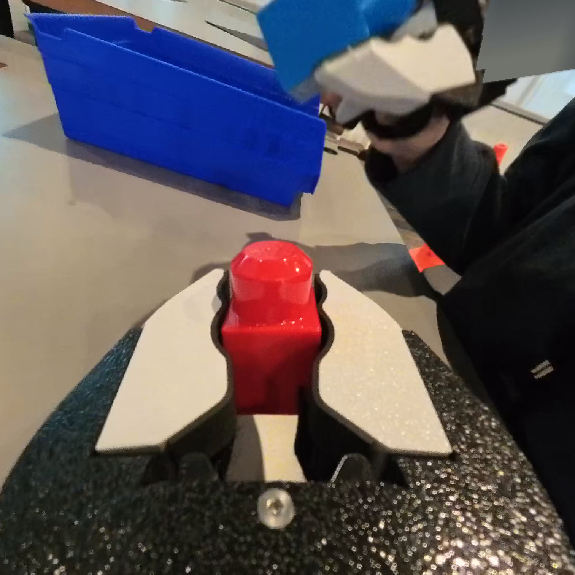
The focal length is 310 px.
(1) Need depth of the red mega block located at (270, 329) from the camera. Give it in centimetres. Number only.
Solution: 9
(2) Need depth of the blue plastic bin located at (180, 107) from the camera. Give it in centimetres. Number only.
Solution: 30
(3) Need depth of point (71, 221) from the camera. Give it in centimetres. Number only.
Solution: 24
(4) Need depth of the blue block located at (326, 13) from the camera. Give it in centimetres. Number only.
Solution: 12
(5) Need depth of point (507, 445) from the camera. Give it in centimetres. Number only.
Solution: 6
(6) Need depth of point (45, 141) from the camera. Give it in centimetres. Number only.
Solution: 31
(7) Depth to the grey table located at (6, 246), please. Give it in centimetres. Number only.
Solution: 20
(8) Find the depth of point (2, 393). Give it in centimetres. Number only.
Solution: 14
